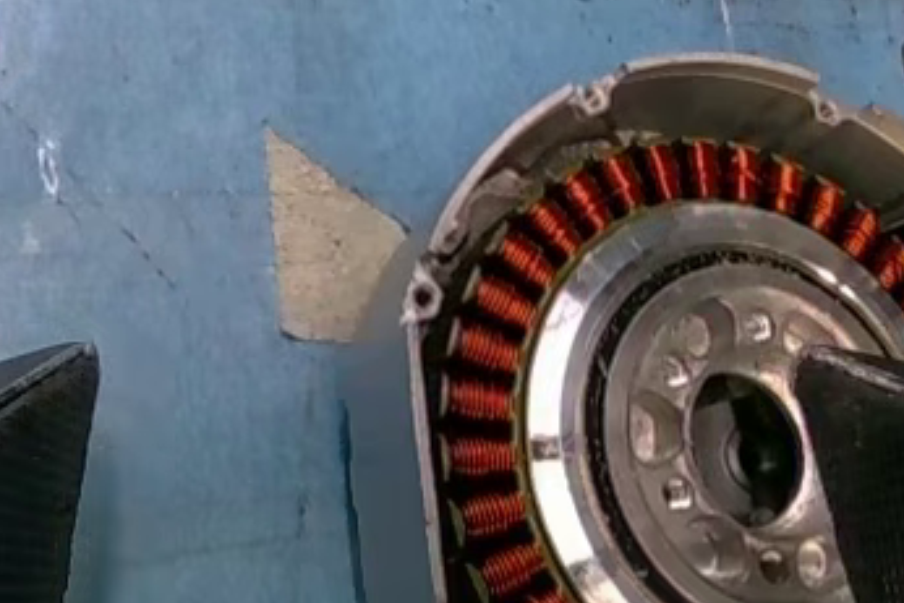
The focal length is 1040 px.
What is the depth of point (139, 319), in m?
0.134
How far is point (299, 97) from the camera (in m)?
0.151
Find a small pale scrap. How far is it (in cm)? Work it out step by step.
Position in the image: (333, 241)
Edges: (275, 238), (400, 228)
Size in pixels = sqrt((400 - 275)^2 + (238 - 228)^2) = 125 px
Physical size ≈ 1.9 cm
Depth = focal length * physical size / size in pixels = 1040 * 1.9 / 125 = 15.8 cm
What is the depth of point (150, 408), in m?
0.132
